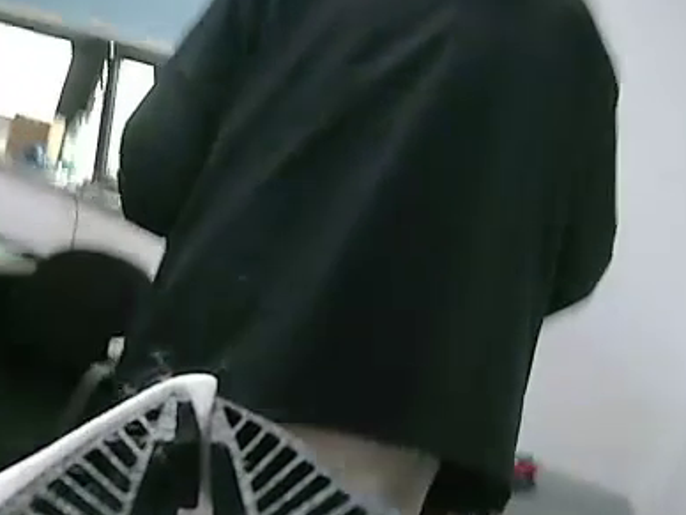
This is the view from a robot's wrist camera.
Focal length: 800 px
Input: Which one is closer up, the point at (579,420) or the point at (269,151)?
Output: The point at (269,151).
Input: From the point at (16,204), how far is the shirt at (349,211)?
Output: About 1.346 meters.
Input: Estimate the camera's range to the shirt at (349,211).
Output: About 0.666 meters.
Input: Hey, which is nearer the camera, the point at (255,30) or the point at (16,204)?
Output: The point at (255,30).
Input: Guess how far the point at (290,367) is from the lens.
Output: About 0.659 meters.
